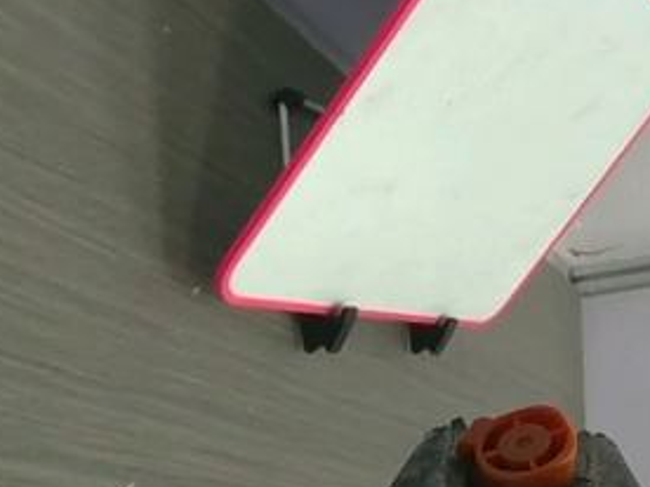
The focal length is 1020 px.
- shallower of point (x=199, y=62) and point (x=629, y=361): point (x=199, y=62)
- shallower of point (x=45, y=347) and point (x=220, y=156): point (x=45, y=347)
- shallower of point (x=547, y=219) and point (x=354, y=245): point (x=354, y=245)
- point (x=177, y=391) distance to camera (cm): 55
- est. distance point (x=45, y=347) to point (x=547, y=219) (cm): 40
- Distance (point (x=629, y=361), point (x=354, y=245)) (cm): 62
